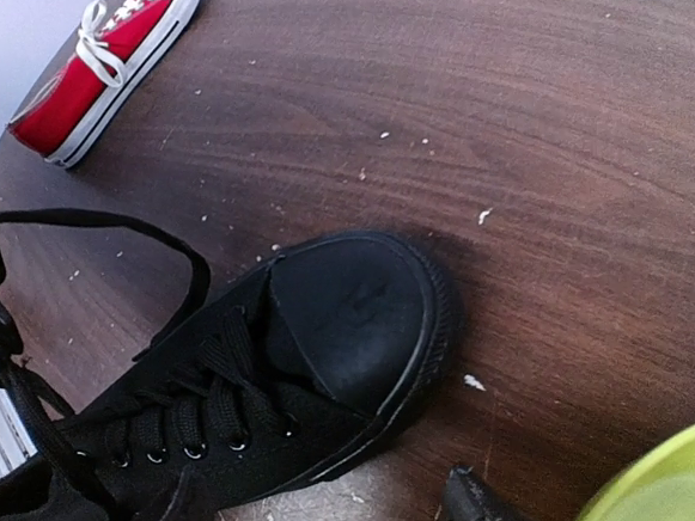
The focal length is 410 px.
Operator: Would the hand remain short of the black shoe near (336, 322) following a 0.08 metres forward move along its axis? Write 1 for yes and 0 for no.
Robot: 0
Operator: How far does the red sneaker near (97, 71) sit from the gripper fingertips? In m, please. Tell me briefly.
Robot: 0.350 metres away.
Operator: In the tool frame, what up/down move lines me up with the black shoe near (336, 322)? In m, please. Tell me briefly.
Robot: It's 0.022 metres up.
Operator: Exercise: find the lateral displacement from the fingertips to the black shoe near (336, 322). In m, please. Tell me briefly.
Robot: 0.004 metres to the right.
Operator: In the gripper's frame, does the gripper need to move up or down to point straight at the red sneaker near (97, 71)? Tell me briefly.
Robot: Move up.
